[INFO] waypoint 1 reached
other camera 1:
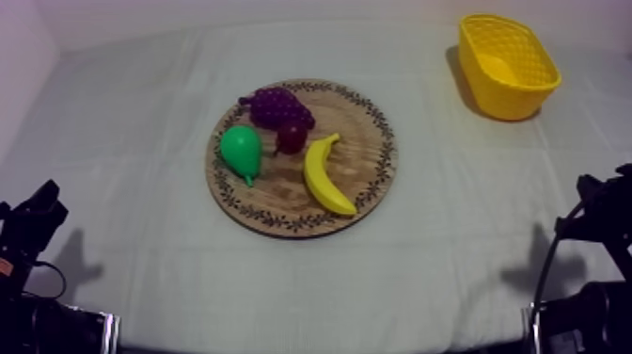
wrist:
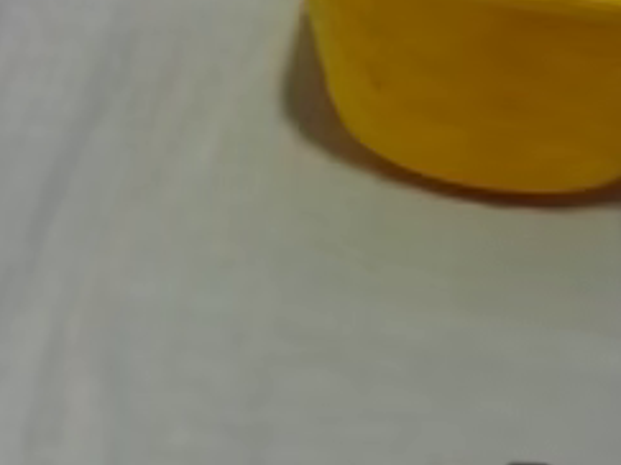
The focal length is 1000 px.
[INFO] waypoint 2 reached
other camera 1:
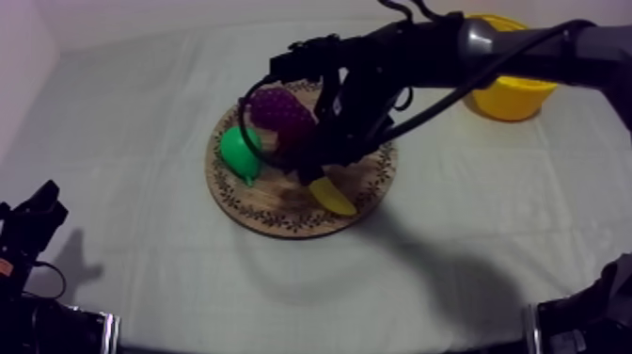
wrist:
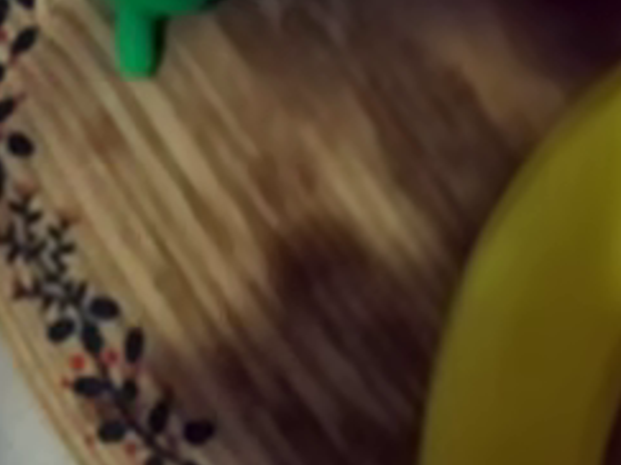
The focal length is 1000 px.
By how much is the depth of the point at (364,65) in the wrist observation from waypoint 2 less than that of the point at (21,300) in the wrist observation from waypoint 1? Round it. 14 centimetres
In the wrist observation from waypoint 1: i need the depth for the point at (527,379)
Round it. 32 centimetres
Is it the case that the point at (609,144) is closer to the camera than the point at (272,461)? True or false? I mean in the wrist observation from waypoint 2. true
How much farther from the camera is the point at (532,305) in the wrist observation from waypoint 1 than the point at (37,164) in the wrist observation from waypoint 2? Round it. 13 centimetres
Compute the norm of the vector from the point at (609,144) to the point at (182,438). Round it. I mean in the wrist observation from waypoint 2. 11 centimetres
